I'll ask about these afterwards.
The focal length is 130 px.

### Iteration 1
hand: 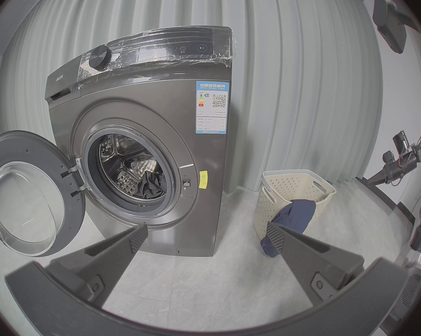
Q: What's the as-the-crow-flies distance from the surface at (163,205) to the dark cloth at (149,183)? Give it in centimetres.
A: roughly 16.9 cm
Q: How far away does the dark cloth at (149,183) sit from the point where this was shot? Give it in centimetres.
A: roughly 49.0 cm
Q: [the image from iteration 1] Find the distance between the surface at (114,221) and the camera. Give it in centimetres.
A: roughly 41.4 cm

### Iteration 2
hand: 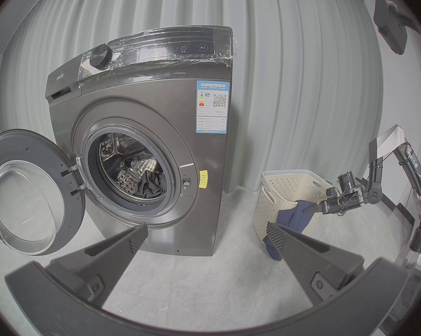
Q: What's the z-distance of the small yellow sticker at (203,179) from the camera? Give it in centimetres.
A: roughly 32.4 cm
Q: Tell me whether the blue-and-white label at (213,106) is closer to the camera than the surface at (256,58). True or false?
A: true
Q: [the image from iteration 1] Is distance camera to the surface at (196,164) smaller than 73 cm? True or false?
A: true
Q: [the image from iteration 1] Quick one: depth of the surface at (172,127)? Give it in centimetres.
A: roughly 25.9 cm
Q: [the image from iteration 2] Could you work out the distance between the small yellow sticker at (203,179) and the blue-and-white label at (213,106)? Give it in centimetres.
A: roughly 17.8 cm
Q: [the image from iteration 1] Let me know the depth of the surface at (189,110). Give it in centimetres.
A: roughly 24.2 cm
